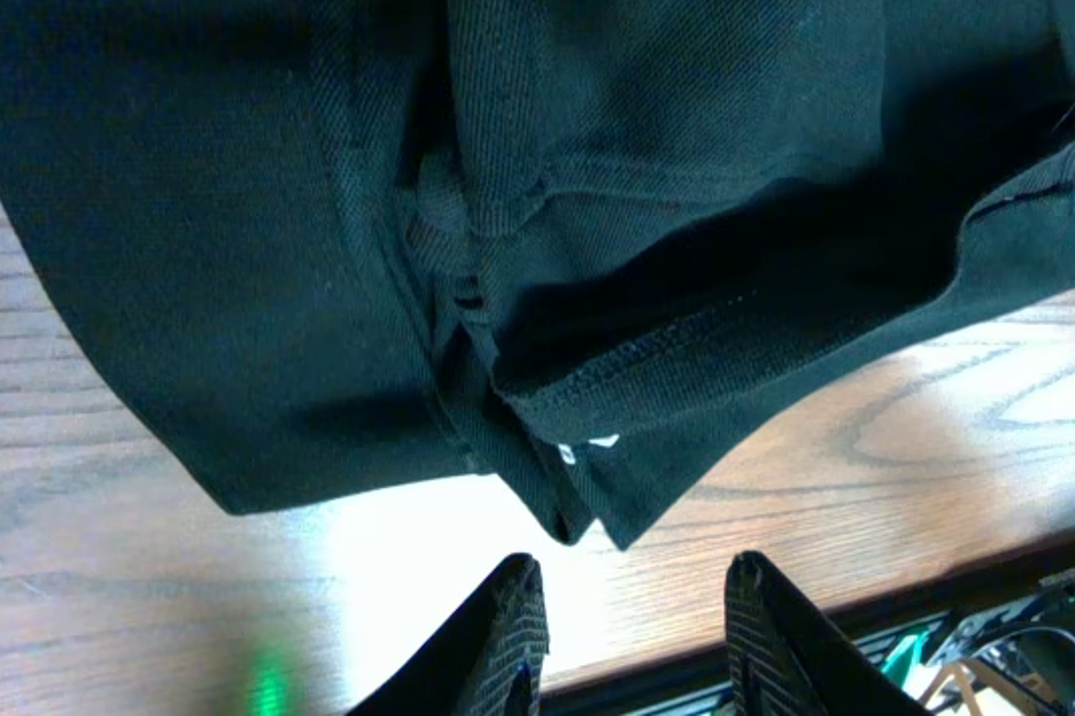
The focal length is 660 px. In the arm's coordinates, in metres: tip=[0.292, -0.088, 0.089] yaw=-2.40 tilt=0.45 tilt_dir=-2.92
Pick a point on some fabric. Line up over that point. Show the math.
Fabric: pixel (472, 230)
Going straight down, the gripper lands at: (508, 309)
Error right in the image ≈ -0.005 m
Error up in the image ≈ 0.021 m
Image right, in the arm's axes = (cos(yaw), sin(yaw)) = (cos(-2.40), sin(-2.40)) = (-0.737, -0.675)
Image up, in the arm's axes = (-sin(yaw), cos(yaw)) = (0.675, -0.737)
Move = error right × image right + error up × image up = -0.005 × (-0.737, -0.675) + 0.021 × (0.675, -0.737) = (0.018, -0.012) m
Goal = tip + move = (0.292, -0.088) + (0.018, -0.012) = (0.310, -0.100) m
Length of the move = √(0.018² + (-0.012)²) = 0.022 m
Lined up before the move (within 0.02 m)? 0.022 ≥ 0.02, so no
